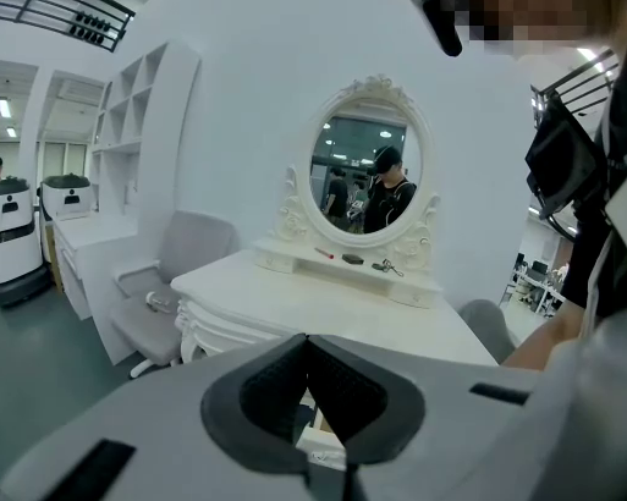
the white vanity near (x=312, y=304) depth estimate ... 21.6 inches
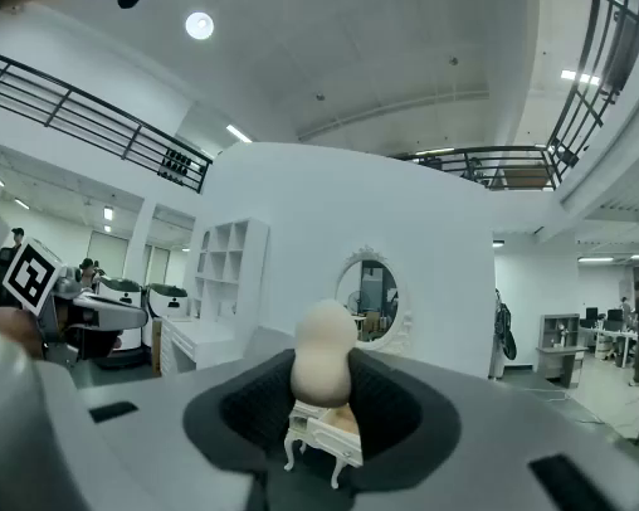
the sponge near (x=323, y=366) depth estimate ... 3.6 inches
